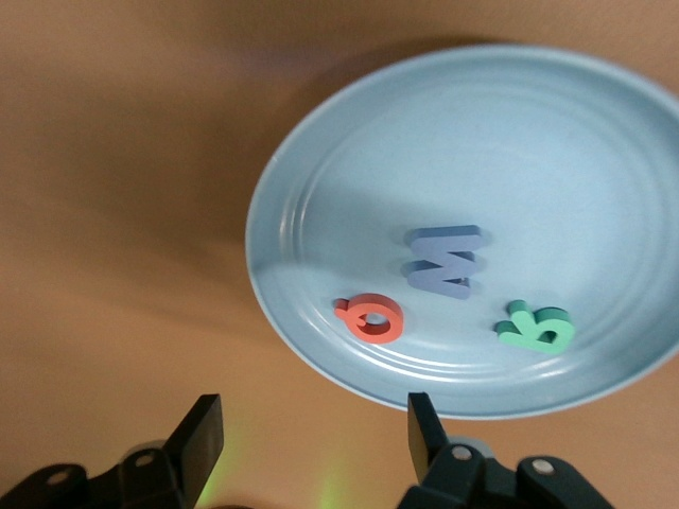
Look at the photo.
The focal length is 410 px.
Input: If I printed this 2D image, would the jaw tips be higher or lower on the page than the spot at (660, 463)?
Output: Higher.
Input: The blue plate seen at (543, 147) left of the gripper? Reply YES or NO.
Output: NO.
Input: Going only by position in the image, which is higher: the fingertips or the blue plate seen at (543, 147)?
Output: The blue plate seen at (543, 147).
